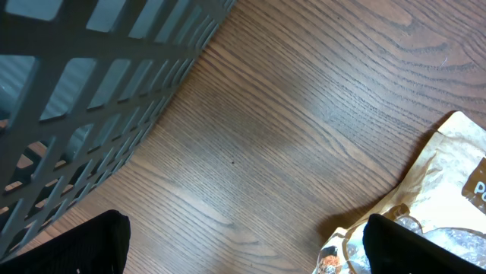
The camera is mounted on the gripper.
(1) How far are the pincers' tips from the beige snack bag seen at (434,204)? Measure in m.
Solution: About 0.229 m from the beige snack bag seen at (434,204).
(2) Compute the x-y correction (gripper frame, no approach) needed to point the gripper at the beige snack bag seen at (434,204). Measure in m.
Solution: The sideways and vertical offset from the gripper's axis to the beige snack bag seen at (434,204) is 0.182 m to the right and 0.086 m down.
